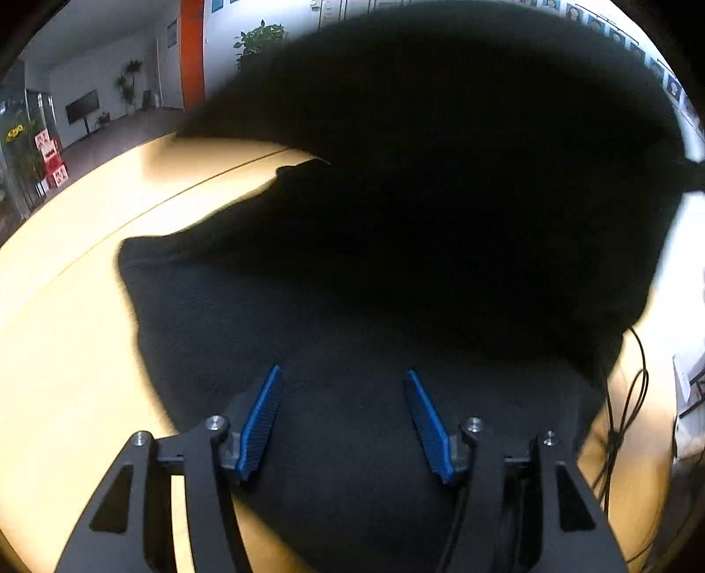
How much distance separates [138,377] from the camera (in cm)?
14.7

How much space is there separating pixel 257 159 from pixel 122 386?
350mm

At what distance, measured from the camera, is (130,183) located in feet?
1.02

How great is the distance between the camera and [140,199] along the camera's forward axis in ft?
0.92

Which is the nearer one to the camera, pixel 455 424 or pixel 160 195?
pixel 455 424

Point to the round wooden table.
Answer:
(66,352)

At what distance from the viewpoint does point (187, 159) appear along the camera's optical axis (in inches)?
14.14

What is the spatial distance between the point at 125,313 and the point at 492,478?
0.844 ft

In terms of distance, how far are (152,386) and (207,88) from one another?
5075mm

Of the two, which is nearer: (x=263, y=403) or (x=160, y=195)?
(x=263, y=403)

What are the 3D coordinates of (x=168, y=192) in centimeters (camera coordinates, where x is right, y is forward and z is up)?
(-23.3, 29.1, 14.5)

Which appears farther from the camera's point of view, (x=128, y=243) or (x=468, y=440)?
(x=128, y=243)

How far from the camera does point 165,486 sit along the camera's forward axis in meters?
0.06

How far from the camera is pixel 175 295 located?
0.18 meters

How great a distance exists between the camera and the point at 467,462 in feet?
0.22

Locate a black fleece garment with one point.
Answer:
[344, 318]

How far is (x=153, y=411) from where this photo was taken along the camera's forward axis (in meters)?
0.14

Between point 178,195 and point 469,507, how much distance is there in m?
0.39

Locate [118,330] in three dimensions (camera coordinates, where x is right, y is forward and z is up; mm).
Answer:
(-183, 166, -24)
